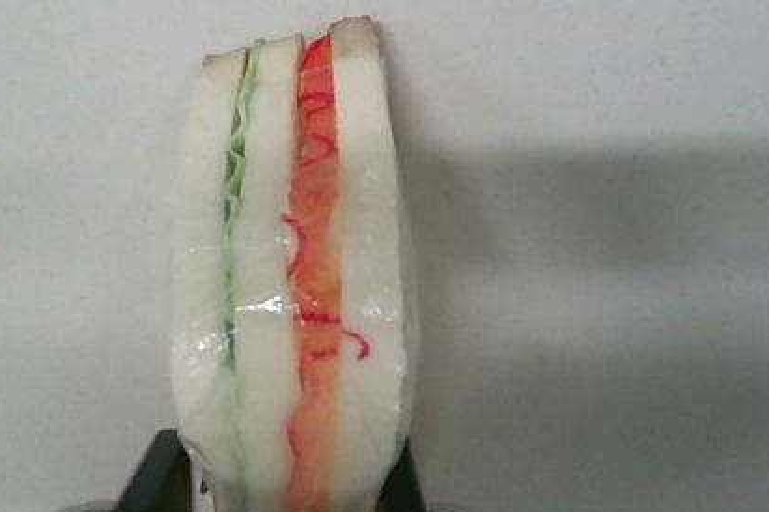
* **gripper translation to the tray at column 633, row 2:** right by 3.3 inches / up by 4.1 inches / forward by 1.2 inches
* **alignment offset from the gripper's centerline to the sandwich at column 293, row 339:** right by 0.2 inches / up by 1.5 inches
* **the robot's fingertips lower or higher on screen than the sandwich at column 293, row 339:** lower
